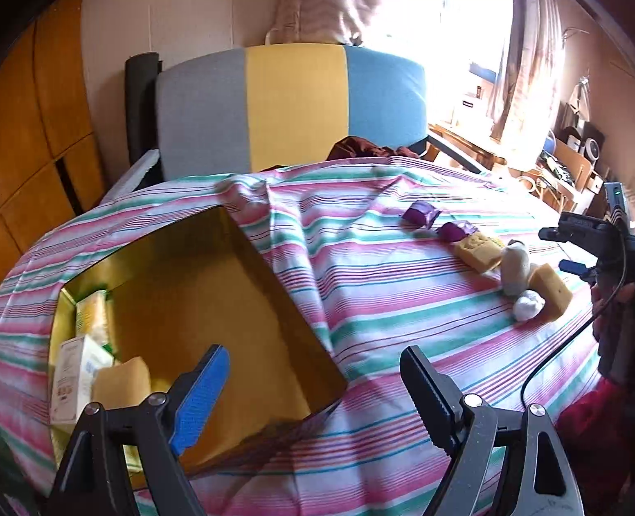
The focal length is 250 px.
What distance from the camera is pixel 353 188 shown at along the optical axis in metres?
0.451

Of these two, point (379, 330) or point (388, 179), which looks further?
point (388, 179)

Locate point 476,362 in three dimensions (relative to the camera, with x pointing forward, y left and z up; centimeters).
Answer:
(20.8, -16.7, -10.5)

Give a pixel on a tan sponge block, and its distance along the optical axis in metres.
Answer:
(120,380), 0.147 metres

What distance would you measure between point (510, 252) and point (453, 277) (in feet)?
0.312

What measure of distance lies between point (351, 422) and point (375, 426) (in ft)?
0.069

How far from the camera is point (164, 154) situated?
2.649 feet

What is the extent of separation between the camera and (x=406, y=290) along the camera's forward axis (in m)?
0.281

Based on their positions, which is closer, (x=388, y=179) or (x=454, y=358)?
(x=454, y=358)

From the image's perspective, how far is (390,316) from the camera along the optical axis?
0.251m

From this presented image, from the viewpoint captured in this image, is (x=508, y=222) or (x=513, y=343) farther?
(x=508, y=222)

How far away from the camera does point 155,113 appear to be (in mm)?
731

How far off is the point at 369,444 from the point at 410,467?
0.042 meters

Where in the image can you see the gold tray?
(249, 253)

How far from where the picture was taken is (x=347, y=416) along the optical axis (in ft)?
0.588

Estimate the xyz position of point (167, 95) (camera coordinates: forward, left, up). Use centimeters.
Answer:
(69.3, 56.9, 64.5)

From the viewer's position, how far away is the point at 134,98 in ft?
2.250

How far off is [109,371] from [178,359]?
7.6 centimetres

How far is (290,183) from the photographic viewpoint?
0.441 m
